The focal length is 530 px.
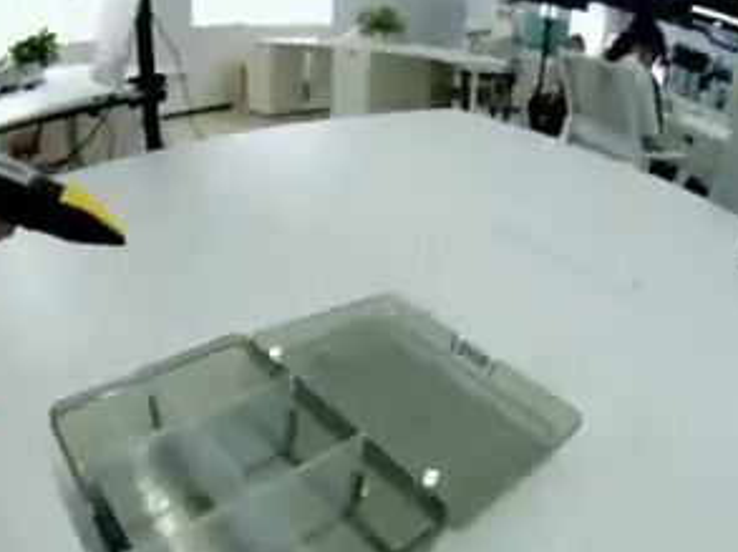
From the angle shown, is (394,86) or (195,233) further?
(394,86)

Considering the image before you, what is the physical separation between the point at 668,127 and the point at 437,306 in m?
2.384

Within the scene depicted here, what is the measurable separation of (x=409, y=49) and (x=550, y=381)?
3883 mm

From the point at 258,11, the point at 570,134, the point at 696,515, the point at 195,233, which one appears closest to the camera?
the point at 696,515

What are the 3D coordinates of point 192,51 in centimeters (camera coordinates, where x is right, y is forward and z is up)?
(-155.6, 452.0, 216.9)

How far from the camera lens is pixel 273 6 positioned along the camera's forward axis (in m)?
4.812

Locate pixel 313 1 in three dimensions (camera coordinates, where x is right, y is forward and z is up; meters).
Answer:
(-0.470, 5.025, 2.888)

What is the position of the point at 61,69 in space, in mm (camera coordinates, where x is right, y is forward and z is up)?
(-2126, 3210, 1607)

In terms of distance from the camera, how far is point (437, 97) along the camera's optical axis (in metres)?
4.235

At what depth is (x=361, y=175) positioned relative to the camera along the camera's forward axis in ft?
2.398

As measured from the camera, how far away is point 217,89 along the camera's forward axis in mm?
4822

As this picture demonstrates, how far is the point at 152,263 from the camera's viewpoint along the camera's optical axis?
1.516 feet

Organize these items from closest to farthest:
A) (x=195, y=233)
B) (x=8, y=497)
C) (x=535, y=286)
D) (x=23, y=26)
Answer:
(x=8, y=497) → (x=535, y=286) → (x=195, y=233) → (x=23, y=26)

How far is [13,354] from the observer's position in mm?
327

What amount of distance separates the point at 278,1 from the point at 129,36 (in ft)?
15.458

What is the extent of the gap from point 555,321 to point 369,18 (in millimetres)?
4278

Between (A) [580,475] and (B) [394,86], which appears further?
(B) [394,86]

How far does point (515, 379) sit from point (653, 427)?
116mm

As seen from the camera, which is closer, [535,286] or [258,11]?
[535,286]

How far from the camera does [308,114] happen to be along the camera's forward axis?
483.1 cm

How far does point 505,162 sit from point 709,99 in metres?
5.430

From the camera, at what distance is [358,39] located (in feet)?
12.950

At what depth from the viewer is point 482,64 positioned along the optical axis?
352.7 centimetres
